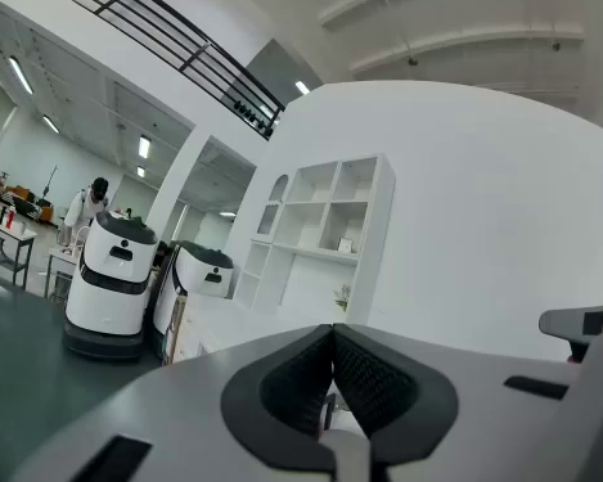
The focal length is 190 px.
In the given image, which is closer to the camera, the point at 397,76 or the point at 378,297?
the point at 378,297

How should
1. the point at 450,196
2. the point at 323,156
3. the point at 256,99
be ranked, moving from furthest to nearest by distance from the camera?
the point at 256,99
the point at 323,156
the point at 450,196

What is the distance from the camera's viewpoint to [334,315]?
1.16 meters

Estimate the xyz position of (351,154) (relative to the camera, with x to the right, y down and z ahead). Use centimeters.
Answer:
(41.3, -73.5, 151.6)

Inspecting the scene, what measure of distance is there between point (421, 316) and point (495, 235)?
1.874 feet

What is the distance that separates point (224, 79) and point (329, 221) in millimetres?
2817

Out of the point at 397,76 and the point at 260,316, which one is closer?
the point at 260,316

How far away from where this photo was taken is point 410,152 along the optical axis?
1.15 meters

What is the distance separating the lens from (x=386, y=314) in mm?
958

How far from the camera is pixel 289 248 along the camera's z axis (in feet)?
4.24

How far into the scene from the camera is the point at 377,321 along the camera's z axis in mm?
974

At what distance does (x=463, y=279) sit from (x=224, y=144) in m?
2.81

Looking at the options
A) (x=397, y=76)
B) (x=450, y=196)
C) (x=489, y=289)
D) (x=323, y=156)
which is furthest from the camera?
(x=397, y=76)

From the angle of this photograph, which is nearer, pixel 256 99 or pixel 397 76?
pixel 256 99

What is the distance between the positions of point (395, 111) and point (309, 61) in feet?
10.51

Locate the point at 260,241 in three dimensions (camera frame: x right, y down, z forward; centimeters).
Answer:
(-31.4, 0.1, 148.1)

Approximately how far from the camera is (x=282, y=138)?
2512mm

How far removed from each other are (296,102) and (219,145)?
4.751 feet

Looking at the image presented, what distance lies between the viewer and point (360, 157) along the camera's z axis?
109.1 cm

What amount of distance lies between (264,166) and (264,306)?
74.23 inches

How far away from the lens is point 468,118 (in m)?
0.90

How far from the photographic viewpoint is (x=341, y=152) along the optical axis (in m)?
1.62

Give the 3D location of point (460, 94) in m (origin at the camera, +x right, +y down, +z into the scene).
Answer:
(1.207, -1.158, 0.973)
